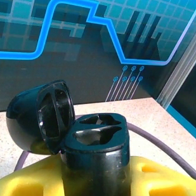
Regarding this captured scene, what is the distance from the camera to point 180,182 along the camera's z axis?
0.228 ft

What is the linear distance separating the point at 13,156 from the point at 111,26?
0.370 m

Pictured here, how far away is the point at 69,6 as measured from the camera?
50.5 cm

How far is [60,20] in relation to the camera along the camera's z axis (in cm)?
51.5

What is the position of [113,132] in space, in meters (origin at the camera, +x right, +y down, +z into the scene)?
(0.005, 0.011, 0.084)

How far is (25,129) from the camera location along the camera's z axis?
70 mm

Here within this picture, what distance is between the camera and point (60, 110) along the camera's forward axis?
3.49 inches

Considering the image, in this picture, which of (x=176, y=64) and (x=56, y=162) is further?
(x=176, y=64)

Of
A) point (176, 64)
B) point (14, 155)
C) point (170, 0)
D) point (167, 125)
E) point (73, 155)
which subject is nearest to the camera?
point (73, 155)

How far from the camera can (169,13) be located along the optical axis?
2.236 ft

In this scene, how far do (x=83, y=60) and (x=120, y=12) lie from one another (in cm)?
14.8

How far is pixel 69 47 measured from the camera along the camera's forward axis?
0.573 metres

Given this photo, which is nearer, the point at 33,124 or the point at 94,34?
the point at 33,124

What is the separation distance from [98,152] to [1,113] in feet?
1.841

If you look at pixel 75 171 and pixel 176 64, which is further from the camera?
pixel 176 64

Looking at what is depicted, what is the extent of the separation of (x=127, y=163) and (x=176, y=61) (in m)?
0.842

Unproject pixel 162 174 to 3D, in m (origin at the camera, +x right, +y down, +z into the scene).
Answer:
(0.019, 0.022, 0.074)

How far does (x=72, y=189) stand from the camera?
2.68 inches

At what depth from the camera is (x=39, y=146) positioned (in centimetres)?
7.4

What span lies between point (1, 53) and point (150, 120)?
1.617ft

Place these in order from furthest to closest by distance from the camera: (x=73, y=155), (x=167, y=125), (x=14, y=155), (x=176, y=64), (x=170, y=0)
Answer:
1. (x=176, y=64)
2. (x=167, y=125)
3. (x=170, y=0)
4. (x=14, y=155)
5. (x=73, y=155)

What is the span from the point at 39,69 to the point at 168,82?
0.520 metres

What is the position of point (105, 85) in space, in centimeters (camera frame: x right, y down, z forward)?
(2.0, -3.6, 73.2)
